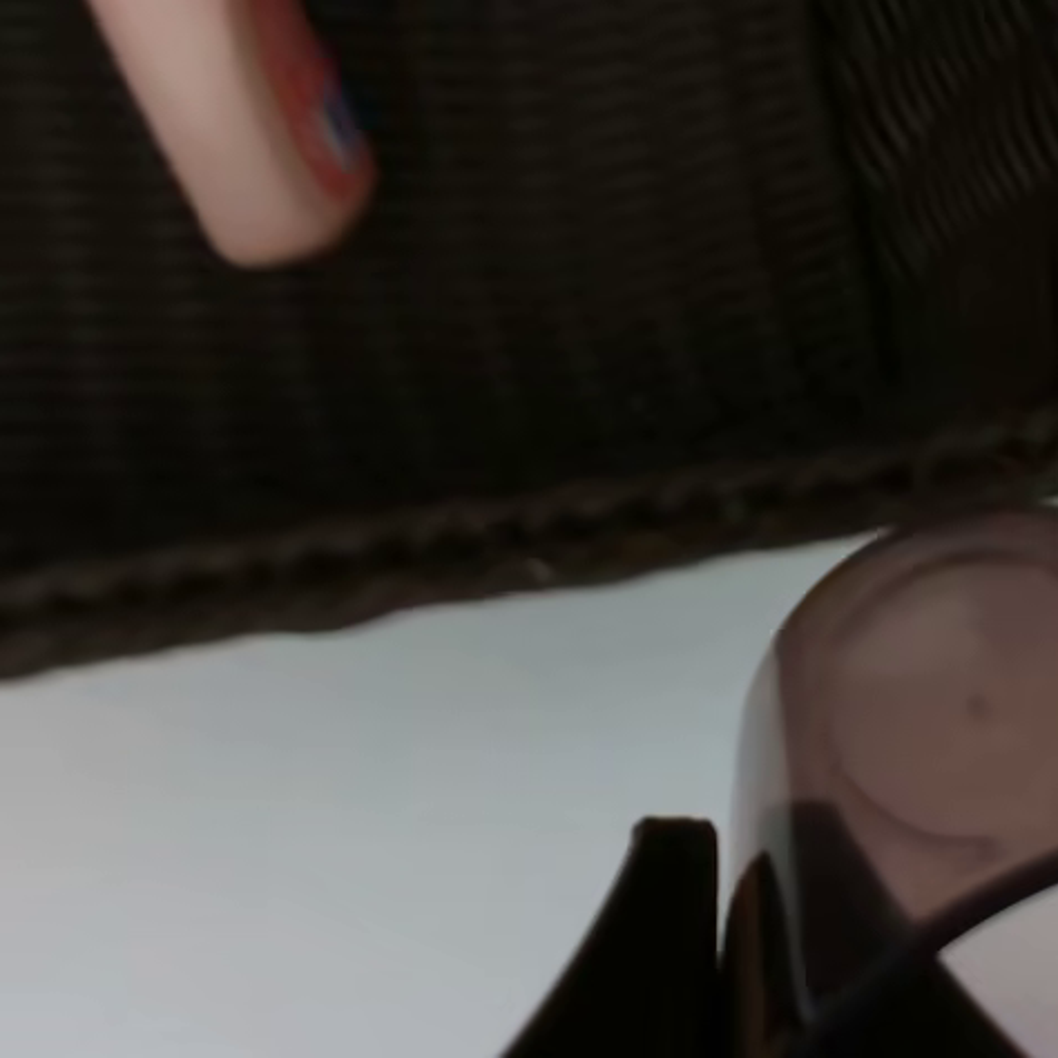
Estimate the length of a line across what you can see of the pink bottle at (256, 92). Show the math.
True size: about 3.6 cm
Endpoints: (157, 140), (326, 60)
Size in pixels = sqrt((326 - 157)^2 + (140 - 60)^2) = 187 px
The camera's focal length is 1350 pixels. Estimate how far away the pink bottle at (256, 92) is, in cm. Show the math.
Depth = focal length * true size / size in pixels = 1350 * 3.6 / 187 = 26.0 cm
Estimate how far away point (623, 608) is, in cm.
31.7
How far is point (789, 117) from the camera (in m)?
0.315
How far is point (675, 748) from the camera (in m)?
0.317
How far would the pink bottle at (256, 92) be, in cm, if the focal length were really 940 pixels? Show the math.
Depth = focal length * true size / size in pixels = 940 * 3.6 / 187 = 18.1 cm
